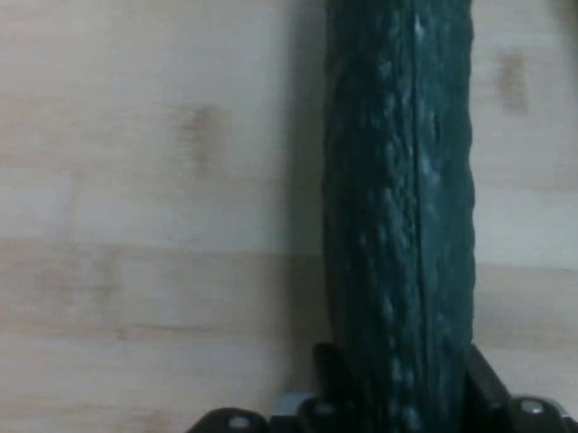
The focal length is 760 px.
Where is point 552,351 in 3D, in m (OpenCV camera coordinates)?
(0.074, 0.038, 0.214)

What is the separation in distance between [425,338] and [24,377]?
123 millimetres

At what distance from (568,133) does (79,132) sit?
0.148 metres

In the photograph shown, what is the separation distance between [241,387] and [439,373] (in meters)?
0.078

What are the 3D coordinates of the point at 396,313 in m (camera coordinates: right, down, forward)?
(0.022, 0.020, 0.153)

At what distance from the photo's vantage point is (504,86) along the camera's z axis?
0.775ft

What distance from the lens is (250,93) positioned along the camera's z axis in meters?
0.237

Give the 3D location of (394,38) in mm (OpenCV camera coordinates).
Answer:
(23, -39, 169)

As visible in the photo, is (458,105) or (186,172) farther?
(186,172)

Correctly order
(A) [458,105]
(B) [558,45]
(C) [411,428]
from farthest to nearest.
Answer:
(B) [558,45] > (A) [458,105] > (C) [411,428]

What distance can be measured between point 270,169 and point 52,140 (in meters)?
0.068

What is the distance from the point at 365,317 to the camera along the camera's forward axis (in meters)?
0.155

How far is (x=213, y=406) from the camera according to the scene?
0.212 meters

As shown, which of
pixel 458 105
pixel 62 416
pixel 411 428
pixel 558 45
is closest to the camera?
pixel 411 428

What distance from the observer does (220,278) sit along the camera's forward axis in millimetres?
222

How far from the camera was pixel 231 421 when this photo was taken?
132 millimetres

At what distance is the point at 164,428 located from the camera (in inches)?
8.29

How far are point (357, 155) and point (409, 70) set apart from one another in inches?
0.85

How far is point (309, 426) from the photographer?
12.5 cm

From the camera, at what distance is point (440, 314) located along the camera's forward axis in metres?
0.153

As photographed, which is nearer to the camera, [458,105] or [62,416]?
[458,105]

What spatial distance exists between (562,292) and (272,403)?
0.088 m
